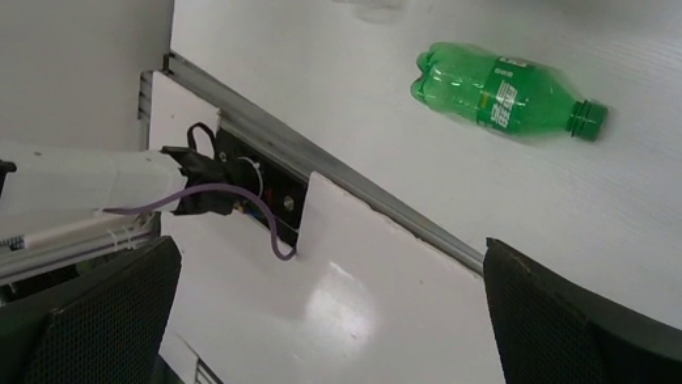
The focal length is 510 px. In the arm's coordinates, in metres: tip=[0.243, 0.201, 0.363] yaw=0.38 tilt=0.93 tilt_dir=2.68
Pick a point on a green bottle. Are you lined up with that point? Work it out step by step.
Green bottle: at (513, 96)
Going straight down, the gripper lands at: (641, 129)
Gap right in the image: about -0.083 m
Gap up in the image: about 0.024 m
Image right, in the arm's axes = (cos(yaw), sin(yaw)) = (cos(0.38), sin(0.38)) = (0.929, 0.371)
Image up, in the arm's axes = (-sin(yaw), cos(yaw)) = (-0.371, 0.929)
Move = gap right * image right + gap up * image up = -0.083 * (0.929, 0.371) + 0.024 * (-0.371, 0.929) = (-0.086, -0.008) m
New position = tip + move = (0.243, 0.201) + (-0.086, -0.008) = (0.157, 0.193) m
Length of the move = sqrt((-0.086)^2 + (-0.008)^2) = 0.086 m
Lined up (within 0.02 m)? 0.086 >= 0.02, so no
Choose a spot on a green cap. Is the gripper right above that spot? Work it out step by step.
Green cap: at (589, 115)
Going straight down, the gripper lands at: (641, 129)
Gap right in the image: about -0.033 m
Gap up in the image: about 0.010 m
Image right, in the arm's axes = (cos(yaw), sin(yaw)) = (cos(0.38), sin(0.38)) = (0.929, 0.371)
Image up, in the arm's axes = (-sin(yaw), cos(yaw)) = (-0.371, 0.929)
Move = gap right * image right + gap up * image up = -0.033 * (0.929, 0.371) + 0.010 * (-0.371, 0.929) = (-0.034, -0.003) m
New position = tip + move = (0.243, 0.201) + (-0.034, -0.003) = (0.209, 0.198) m
Length of the move = sqrt((-0.034)^2 + (-0.003)^2) = 0.034 m
Lined up (within 0.02 m)? 0.034 >= 0.02, so no
